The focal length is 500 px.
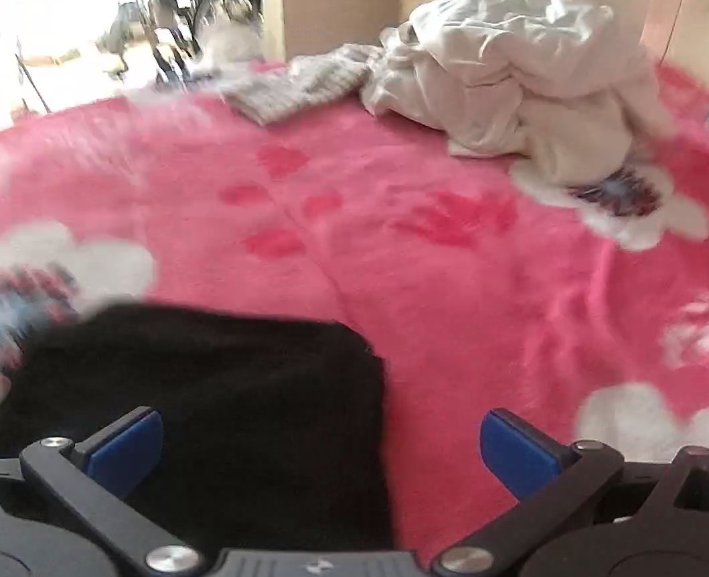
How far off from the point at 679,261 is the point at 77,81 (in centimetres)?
293.5

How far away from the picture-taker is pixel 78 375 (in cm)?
27.0

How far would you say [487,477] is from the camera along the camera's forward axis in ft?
0.843

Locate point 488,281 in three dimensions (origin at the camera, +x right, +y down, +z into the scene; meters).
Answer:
(0.105, -0.006, 0.383)

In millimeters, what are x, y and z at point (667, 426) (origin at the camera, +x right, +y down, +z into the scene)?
(212, 90, 279)

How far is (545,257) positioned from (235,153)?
35.1 centimetres

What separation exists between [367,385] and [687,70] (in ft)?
3.861

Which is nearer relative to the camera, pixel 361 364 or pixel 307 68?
pixel 361 364

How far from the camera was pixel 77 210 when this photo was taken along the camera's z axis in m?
0.445

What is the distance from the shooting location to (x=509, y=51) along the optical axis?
0.502 m

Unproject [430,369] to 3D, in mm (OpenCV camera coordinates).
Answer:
(49, 51, 314)

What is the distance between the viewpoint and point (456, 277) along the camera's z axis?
38.6 centimetres

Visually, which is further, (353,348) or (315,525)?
(353,348)

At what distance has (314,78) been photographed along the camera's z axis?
664mm

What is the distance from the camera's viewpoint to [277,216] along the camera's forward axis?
0.449 metres

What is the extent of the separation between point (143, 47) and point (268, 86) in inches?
77.63

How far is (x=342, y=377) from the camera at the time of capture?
0.275 m

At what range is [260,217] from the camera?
0.448 meters

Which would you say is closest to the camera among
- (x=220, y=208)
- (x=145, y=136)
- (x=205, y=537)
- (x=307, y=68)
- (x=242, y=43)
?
(x=205, y=537)

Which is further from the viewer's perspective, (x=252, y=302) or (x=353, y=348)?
(x=252, y=302)

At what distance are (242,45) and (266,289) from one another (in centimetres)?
177.5

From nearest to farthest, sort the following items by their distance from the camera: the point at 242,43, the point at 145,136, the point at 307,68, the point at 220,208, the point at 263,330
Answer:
the point at 263,330 → the point at 220,208 → the point at 145,136 → the point at 307,68 → the point at 242,43

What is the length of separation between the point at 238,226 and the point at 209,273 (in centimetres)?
6.9
